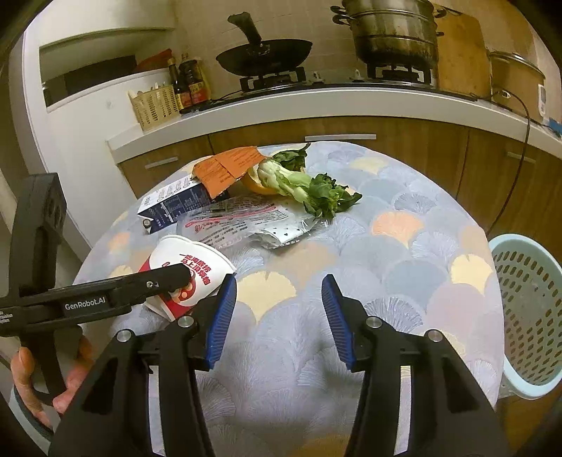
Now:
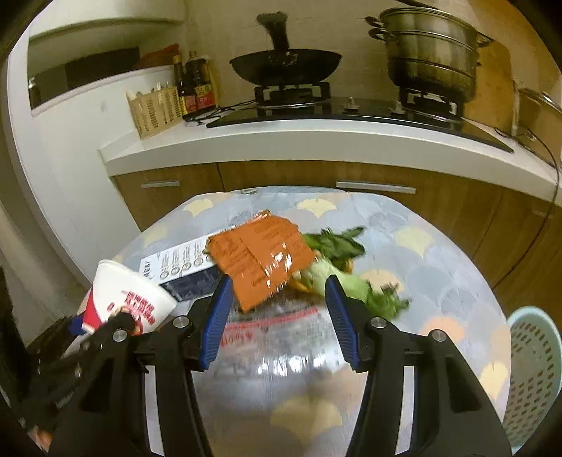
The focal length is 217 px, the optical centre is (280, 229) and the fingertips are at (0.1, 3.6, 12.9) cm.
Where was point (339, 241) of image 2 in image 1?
[288, 153]
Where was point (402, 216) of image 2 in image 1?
[359, 151]
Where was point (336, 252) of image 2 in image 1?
[286, 159]
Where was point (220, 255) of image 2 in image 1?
[200, 171]
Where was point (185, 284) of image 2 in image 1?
[175, 204]
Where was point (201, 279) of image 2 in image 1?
[187, 198]
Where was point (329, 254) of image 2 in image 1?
[280, 160]
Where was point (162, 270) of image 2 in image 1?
[159, 197]
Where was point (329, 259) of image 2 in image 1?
[279, 163]
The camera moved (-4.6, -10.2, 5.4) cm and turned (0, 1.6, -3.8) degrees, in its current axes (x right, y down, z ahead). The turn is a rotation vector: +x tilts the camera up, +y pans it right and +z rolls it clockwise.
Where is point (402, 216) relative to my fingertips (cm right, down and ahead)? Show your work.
Same point in image 1: (359, 151)
Lens distortion: too large to triangulate
Depth by eye ≈ 28.3 cm
Right of the camera ≈ 17.9 cm
Down from the camera ≈ -1.9 cm
Offset = (right, down, depth) - fingertips = (17.9, -1.9, 28.3) - (0.1, 3.6, 12.9) = (17.8, -5.5, 15.4) cm
Between the fingers? no
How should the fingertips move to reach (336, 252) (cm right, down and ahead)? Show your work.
Same point in image 1: (286, 159)
Lens distortion: small
Without the rotation = (286, 159) rotated by (0, -1.6, 3.8) degrees = (285, 159)
Parallax in y = 159 - 252 = -93 px
Pixels from centre = 159 - 229 = -70 px
Depth = (focal length * move down - pixels from centre * move ahead) / parallax = (217 * (-10.2) - (-70) * 5.4) / (-93) = (-2213.4 - (-378)) / (-93) = -1835.4 / (-93) = 19.7 cm
Right of the camera ≈ 5.2 cm
Down from the camera ≈ 2.2 cm
Offset = (right, down, depth) - fingertips = (5.2, 2.2, 19.7) - (0.1, 3.6, 12.9) = (5.1, -1.4, 6.8) cm
Between the fingers? no
